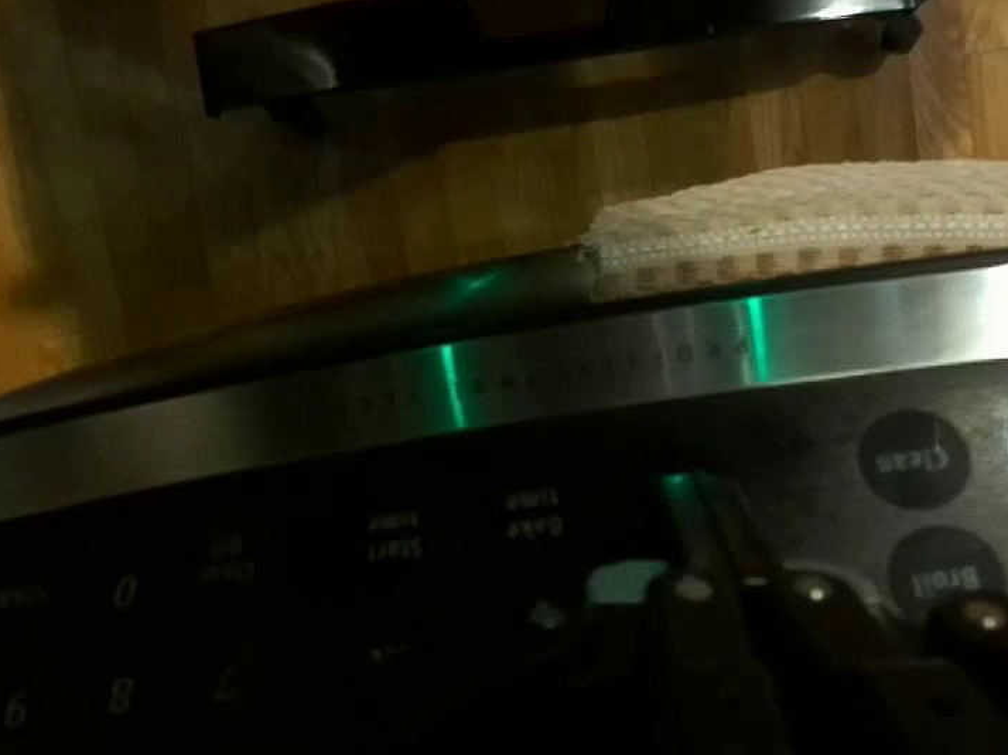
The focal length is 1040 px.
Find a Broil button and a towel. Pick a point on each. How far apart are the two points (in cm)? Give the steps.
Broil button: pixel (939, 566), depth ≈ 17.2 cm
Towel: pixel (844, 226), depth ≈ 32.4 cm
Gap in the image plane ≈ 9.5 cm
Depth gap = 32.4 - 17.2 = 15.2 cm
Total distance = sqrt(gap in the image plane^2 + depth gap^2) = sqrt(9.5^2 + 15.2^2) = 17.9 cm
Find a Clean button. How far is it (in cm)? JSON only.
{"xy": [912, 458], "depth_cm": 18.0}
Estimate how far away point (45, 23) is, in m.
1.061
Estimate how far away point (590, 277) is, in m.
0.330
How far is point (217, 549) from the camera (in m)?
0.193
